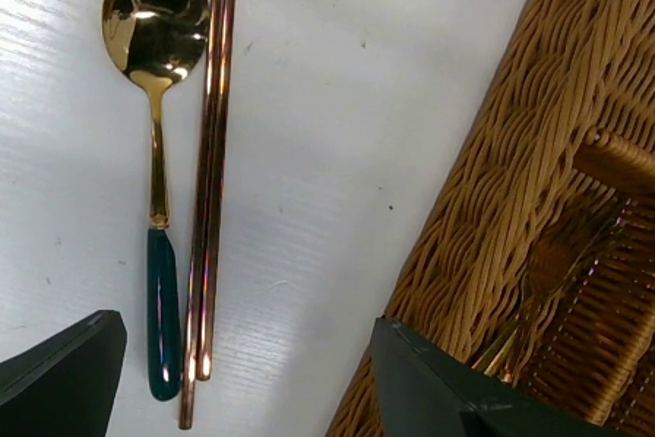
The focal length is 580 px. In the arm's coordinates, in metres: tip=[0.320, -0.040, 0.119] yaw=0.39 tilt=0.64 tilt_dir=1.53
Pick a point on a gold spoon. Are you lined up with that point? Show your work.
Gold spoon: pixel (158, 186)
Where the gripper would land if lowered straight down: (179, 228)
Error right in the picture: about -0.008 m
Error up in the picture: about 0.020 m
Picture right, in the arm's axes = (cos(yaw), sin(yaw)) = (cos(0.39), sin(0.39)) = (0.925, 0.380)
Picture up, in the arm's axes = (-sin(yaw), cos(yaw)) = (-0.380, 0.925)
Move = error right * picture right + error up * picture up = -0.008 * (0.925, 0.380) + 0.020 * (-0.380, 0.925) = (-0.015, 0.015) m
Goal = tip + move = (0.320, -0.040) + (-0.015, 0.015) = (0.305, -0.025) m
Distance to move = sqrt((-0.015)^2 + 0.015^2) = 0.021 m
Lined up (within 0.02 m)? 0.021 >= 0.02, so no
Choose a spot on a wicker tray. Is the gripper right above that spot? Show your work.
Wicker tray: pixel (529, 198)
Where the gripper would land if lowered straight down: (179, 228)
Error right in the picture: about 0.125 m
Error up in the picture: about 0.019 m
Picture right, in the arm's axes = (cos(yaw), sin(yaw)) = (cos(0.39), sin(0.39)) = (0.925, 0.380)
Picture up, in the arm's axes = (-sin(yaw), cos(yaw)) = (-0.380, 0.925)
Move = error right * picture right + error up * picture up = 0.125 * (0.925, 0.380) + 0.019 * (-0.380, 0.925) = (0.108, 0.065) m
Goal = tip + move = (0.320, -0.040) + (0.108, 0.065) = (0.428, 0.025) m
Distance to move = sqrt(0.108^2 + 0.065^2) = 0.126 m
Lined up (within 0.02 m)? 0.126 >= 0.02, so no
